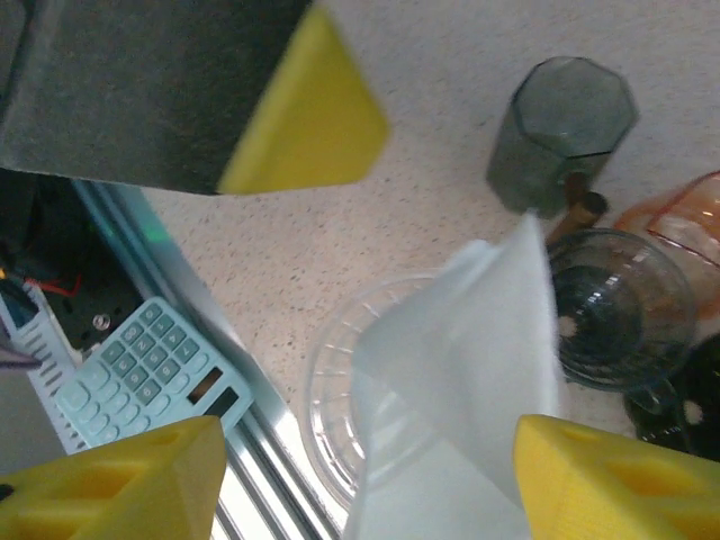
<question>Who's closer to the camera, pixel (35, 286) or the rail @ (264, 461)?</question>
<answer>Comparing pixel (35, 286) with the rail @ (264, 461), the nearer to the camera is the rail @ (264, 461).</answer>
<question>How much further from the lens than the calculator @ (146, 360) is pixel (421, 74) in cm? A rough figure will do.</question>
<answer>In this image, pixel (421, 74) is behind the calculator @ (146, 360) by roughly 7 cm.</answer>
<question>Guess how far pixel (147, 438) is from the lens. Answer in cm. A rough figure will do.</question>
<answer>As far as I can tell, pixel (147, 438) is 8 cm from the camera.</answer>
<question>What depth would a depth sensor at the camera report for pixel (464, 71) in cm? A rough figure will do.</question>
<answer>From the lens, pixel (464, 71) is about 43 cm away.</answer>
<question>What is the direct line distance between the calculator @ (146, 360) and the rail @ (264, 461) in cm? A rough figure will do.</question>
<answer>Measured point to point, the calculator @ (146, 360) and the rail @ (264, 461) are 13 cm apart.</answer>
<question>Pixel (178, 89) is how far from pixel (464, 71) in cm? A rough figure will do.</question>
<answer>The vector from pixel (464, 71) to pixel (178, 89) has a length of 42 cm.</answer>
